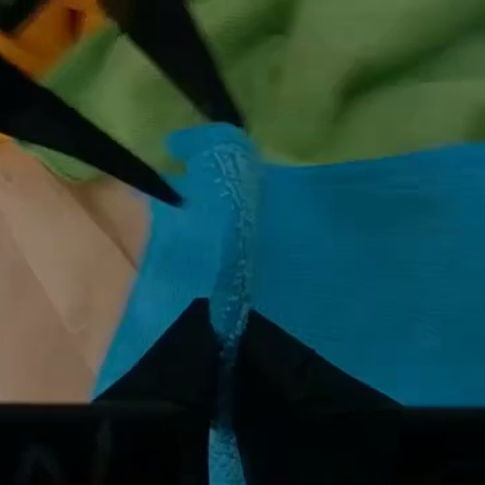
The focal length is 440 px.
Operator: Suppose I mirror this picture across its vertical axis. Would the green towel at column 365, row 78 then appear on the left or right?
Robot: left
Operator: Is the part of the sky-blue microfiber towel at column 372, row 249 lost if only the right half of the frame is kept?
Robot: no
Operator: Mirror this picture across its horizontal midline: is the green towel at column 365, row 78 now right or left of centre?
Robot: right
